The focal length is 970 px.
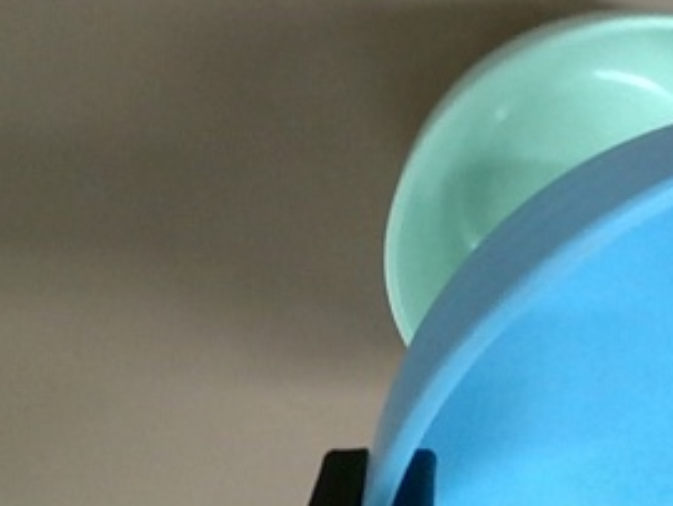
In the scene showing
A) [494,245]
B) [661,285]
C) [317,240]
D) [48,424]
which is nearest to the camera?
[494,245]

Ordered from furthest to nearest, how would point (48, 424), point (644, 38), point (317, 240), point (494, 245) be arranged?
point (48, 424)
point (317, 240)
point (644, 38)
point (494, 245)

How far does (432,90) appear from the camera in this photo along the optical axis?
300mm

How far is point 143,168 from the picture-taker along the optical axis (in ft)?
1.02

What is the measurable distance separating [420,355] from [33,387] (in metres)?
0.25

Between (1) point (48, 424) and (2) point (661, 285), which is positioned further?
(1) point (48, 424)

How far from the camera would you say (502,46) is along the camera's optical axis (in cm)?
29.2

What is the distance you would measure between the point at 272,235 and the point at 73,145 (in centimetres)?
6.9

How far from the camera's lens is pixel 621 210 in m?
0.11

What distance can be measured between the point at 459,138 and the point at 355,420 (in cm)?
13.1

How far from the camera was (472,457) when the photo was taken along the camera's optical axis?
178 millimetres

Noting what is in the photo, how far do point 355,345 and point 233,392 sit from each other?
47 mm

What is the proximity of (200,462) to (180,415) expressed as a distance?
23mm

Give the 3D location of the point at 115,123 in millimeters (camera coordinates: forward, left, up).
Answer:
(303, 67, 40)

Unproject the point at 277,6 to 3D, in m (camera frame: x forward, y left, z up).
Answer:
(0.285, 0.017, 0.074)

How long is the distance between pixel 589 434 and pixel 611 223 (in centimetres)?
7.9

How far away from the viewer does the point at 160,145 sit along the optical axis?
30.7 cm

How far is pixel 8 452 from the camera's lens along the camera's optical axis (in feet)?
1.21

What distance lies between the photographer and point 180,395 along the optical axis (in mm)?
357

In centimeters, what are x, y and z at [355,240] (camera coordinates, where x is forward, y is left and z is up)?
(32.7, -0.7, 0.5)

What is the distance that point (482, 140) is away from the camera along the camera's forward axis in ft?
0.94

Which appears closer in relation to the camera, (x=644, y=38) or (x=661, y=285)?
(x=661, y=285)
